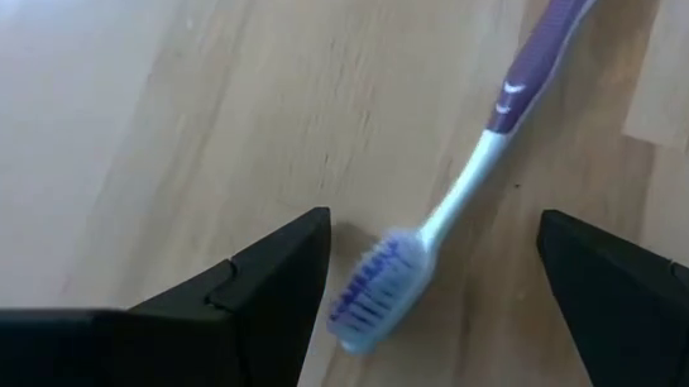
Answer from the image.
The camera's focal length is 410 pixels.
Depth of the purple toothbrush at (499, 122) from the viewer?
10.4cm
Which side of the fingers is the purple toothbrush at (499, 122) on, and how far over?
1.5cm to the right
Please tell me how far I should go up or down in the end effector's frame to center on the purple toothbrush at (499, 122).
3.0cm up
